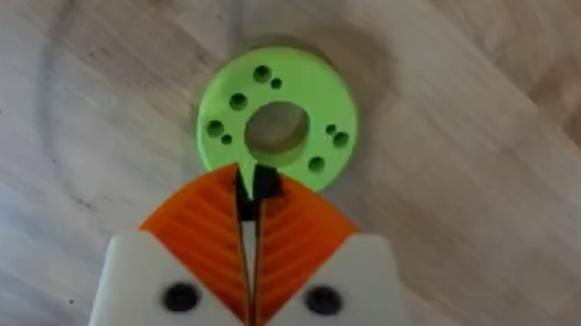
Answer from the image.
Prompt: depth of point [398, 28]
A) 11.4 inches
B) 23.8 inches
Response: A

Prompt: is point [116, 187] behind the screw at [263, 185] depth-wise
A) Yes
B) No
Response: A

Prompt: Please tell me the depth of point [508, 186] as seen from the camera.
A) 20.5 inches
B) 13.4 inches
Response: B

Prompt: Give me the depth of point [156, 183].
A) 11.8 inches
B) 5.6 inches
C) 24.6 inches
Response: A

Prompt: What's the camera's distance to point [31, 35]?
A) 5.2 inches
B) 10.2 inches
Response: B

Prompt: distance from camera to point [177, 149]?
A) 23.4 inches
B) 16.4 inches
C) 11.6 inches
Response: C

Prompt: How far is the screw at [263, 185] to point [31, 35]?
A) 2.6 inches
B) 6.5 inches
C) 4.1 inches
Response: B

